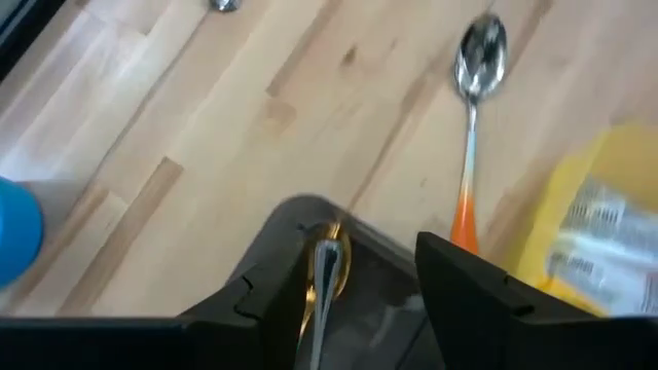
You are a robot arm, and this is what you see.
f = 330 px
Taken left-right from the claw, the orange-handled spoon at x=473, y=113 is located 4.3 inches to the right.
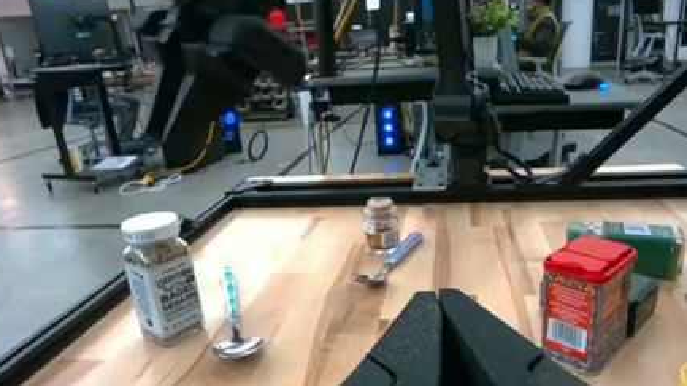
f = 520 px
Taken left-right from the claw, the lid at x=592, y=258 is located 5.3 inches to the right.
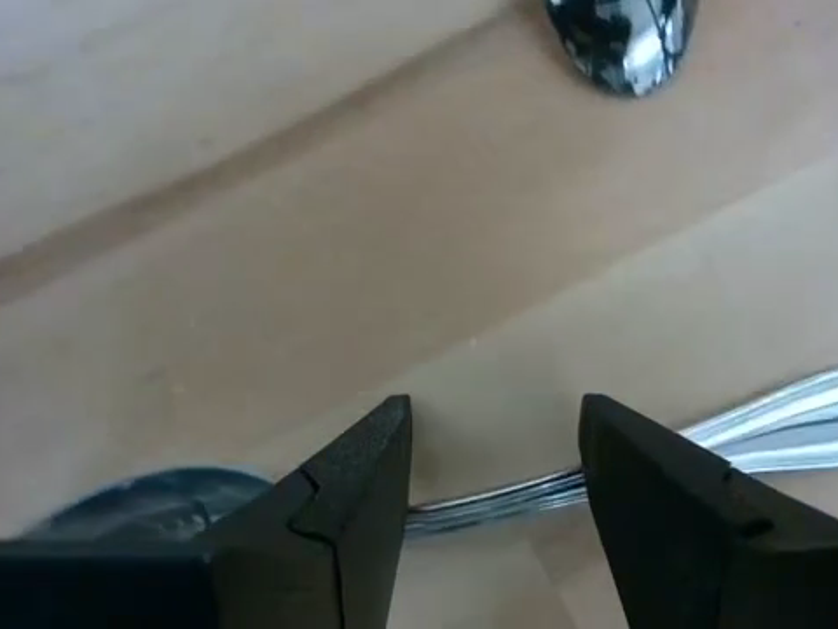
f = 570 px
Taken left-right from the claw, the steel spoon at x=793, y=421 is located 2.3 inches to the right.
